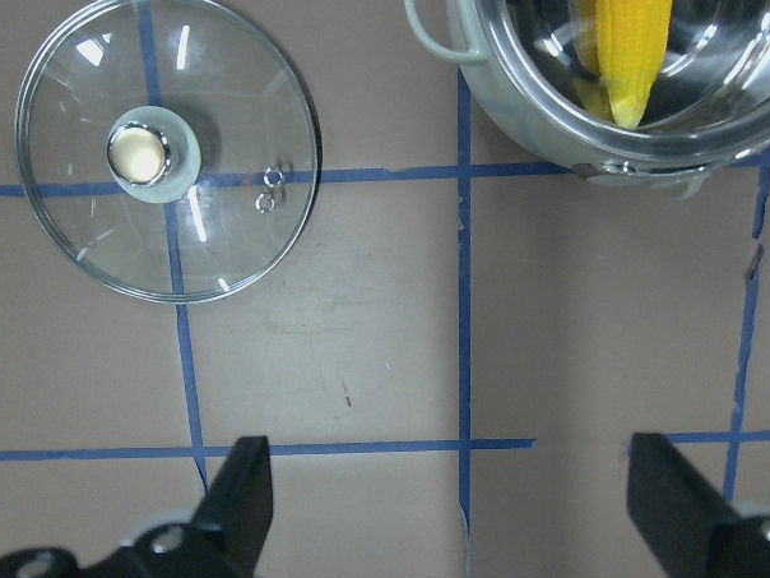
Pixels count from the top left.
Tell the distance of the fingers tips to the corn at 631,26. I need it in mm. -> 315 mm.
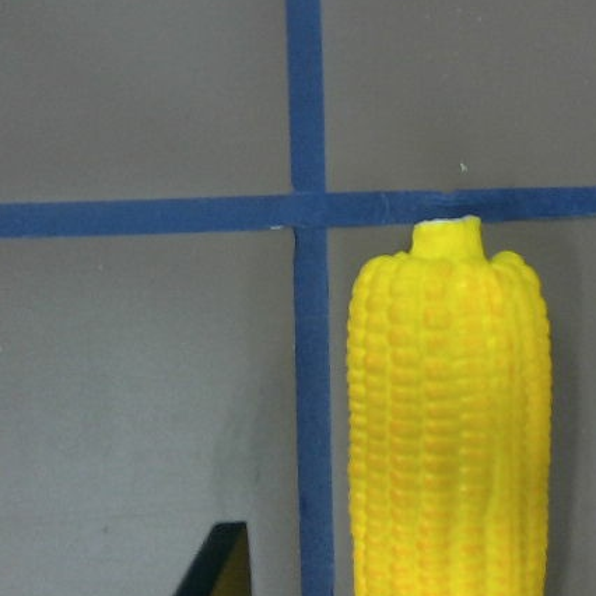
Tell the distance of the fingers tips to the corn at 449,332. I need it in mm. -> 52 mm.
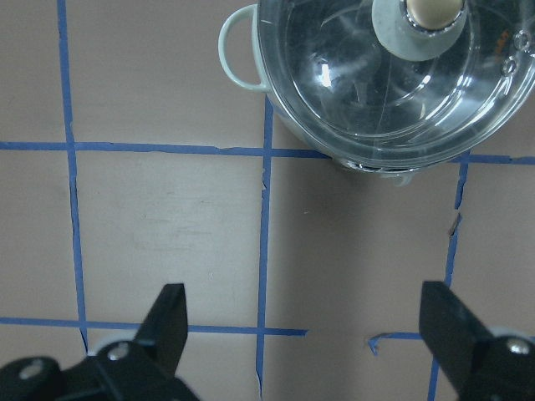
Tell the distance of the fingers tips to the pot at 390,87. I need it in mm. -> 305 mm.
